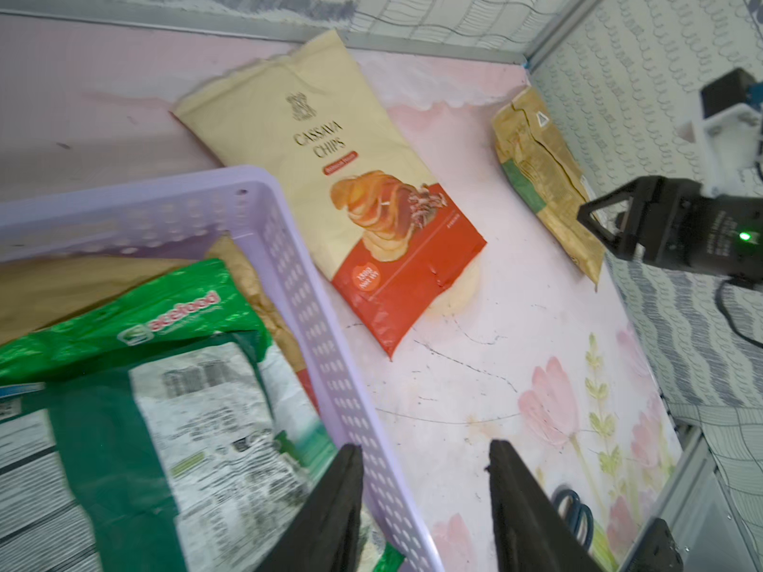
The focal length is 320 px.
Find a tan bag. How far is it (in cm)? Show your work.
Location: (541, 169)
Edge pixels: (507, 105), (599, 276)
Span in pixels = √((599 − 507)² + (276 − 105)²) = 194 px
Actual span ≈ 28.4 cm
Distance from the camera = focal length × actual span ÷ span in pixels = 320 × 28.4 ÷ 194 = 46.8 cm
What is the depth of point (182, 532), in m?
0.187
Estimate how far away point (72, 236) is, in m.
0.189
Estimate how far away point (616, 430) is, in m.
0.479
